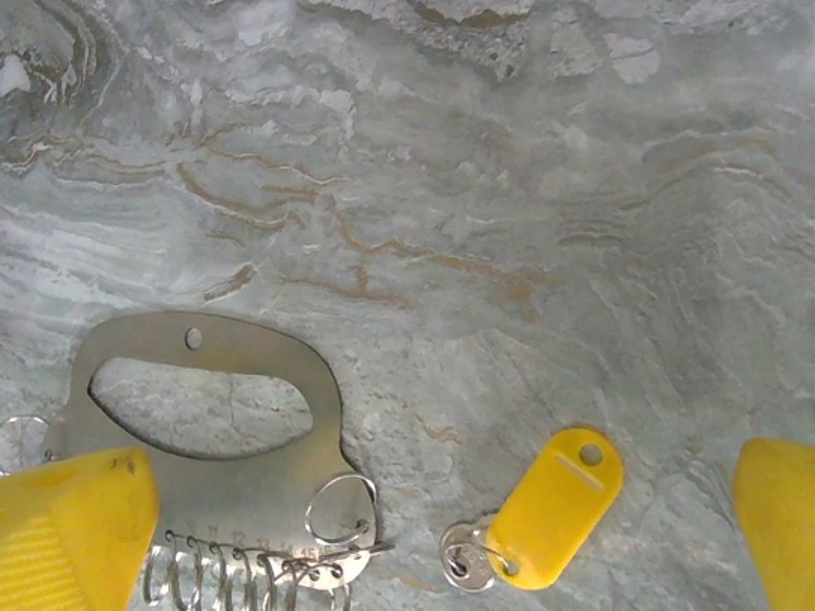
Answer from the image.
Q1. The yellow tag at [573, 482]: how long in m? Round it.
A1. 0.05

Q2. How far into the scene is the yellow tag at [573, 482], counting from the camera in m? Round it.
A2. 0.16

